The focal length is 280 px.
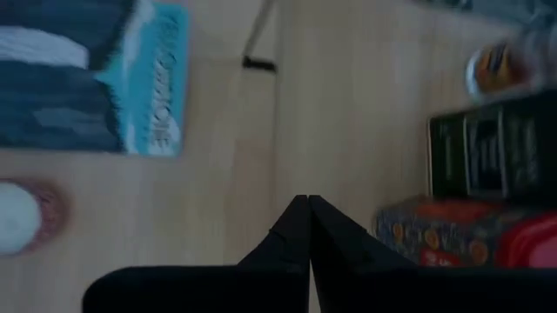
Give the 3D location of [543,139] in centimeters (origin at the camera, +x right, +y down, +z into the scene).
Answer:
(11.9, -0.8, 12.8)

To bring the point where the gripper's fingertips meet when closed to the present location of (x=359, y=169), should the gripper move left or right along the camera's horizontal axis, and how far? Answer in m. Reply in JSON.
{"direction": "right", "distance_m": 0.036}

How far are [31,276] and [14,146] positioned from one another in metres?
0.111

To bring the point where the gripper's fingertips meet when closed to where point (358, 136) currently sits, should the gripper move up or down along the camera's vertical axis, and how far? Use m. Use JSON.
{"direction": "up", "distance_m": 0.031}

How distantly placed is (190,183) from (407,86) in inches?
8.21

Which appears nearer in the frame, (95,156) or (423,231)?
(423,231)

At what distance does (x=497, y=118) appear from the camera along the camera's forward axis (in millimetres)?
146

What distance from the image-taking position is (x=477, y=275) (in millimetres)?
35

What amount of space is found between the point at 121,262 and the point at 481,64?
33.0 cm

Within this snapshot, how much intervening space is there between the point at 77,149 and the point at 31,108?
0.164ft

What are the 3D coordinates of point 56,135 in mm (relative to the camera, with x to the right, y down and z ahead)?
(-193, -20, 242)

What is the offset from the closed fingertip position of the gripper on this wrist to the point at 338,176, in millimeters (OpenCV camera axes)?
(23, -8, 54)

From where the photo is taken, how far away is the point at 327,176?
162mm

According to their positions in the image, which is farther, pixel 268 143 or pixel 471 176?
pixel 268 143

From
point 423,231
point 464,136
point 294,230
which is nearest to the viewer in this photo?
point 294,230

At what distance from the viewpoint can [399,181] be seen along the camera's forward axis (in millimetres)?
174

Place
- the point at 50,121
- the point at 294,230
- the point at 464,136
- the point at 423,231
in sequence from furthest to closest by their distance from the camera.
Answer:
the point at 50,121
the point at 464,136
the point at 423,231
the point at 294,230

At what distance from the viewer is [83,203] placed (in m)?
0.252

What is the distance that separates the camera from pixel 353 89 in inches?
6.62

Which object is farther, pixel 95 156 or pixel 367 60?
pixel 95 156

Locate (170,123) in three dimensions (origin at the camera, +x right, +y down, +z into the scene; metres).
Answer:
(-0.103, -0.032, 0.264)

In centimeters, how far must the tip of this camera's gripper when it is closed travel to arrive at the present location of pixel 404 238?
7.2

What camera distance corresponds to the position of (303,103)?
159 mm

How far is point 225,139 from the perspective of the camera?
290 mm

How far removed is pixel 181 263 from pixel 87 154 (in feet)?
0.436

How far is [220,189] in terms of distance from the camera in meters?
0.286

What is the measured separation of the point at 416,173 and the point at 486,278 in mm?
155
